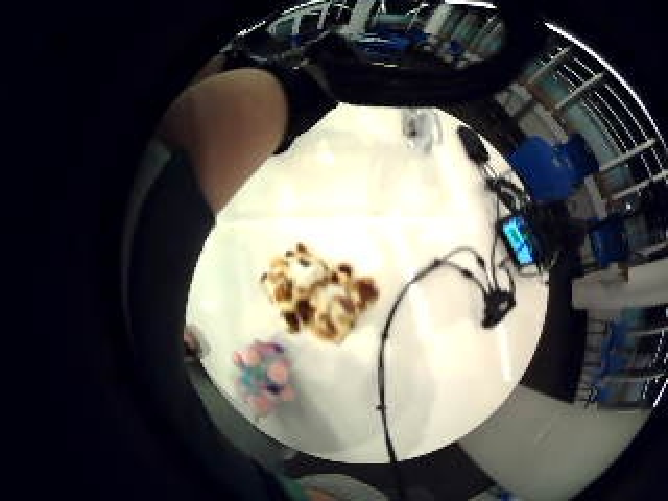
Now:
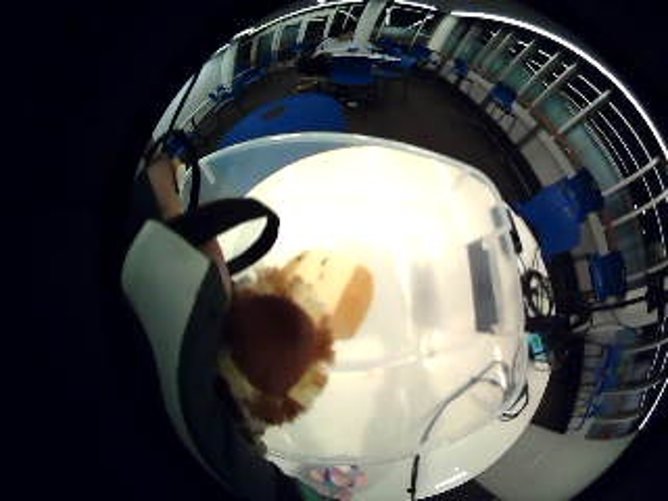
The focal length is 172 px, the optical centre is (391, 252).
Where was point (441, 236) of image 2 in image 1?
[395, 126]
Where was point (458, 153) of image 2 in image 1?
hidden
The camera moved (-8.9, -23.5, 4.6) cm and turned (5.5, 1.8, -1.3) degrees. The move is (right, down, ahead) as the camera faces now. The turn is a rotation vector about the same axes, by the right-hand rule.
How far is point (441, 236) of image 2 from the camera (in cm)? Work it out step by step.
Same point in image 1: (395, 126)
Lens distortion: too large to triangulate
Depth: about 31.4 cm
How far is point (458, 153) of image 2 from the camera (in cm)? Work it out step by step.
Same point in image 1: hidden, so can't triangulate
Depth: about 182.2 cm
